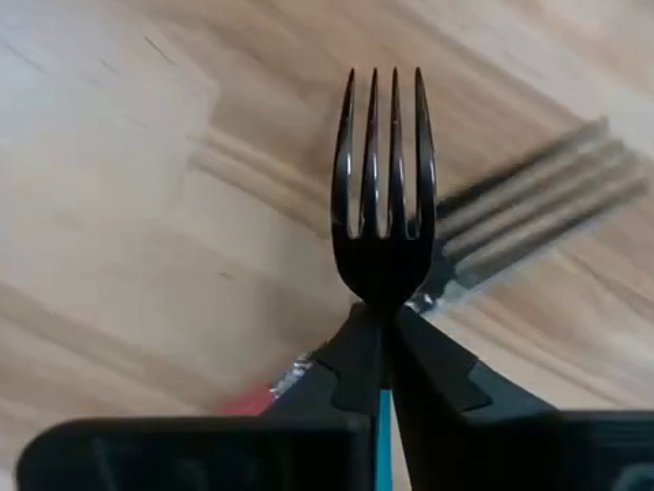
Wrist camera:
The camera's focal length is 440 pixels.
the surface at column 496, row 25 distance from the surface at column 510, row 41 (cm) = 0.6
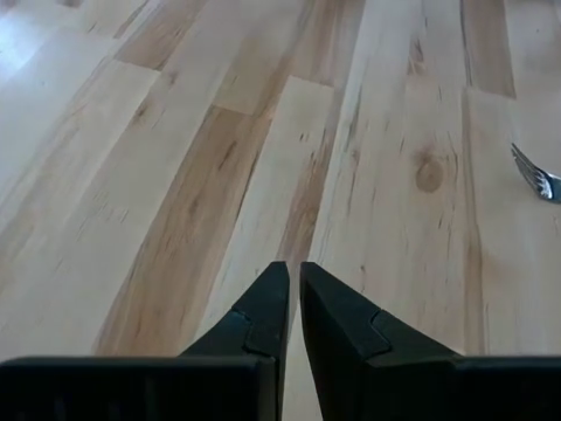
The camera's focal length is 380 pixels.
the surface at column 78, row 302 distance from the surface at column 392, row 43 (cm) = 30.0
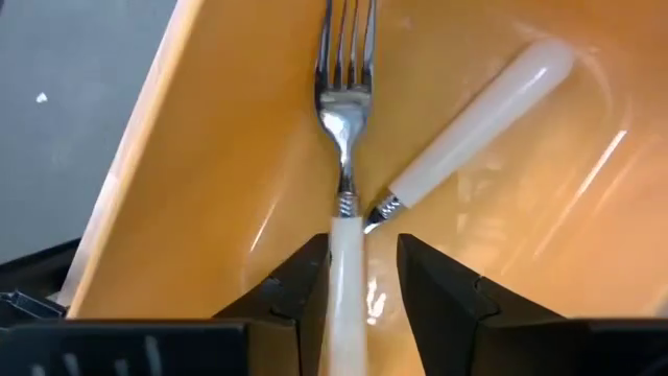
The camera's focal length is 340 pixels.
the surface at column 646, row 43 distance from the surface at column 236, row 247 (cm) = 16.6
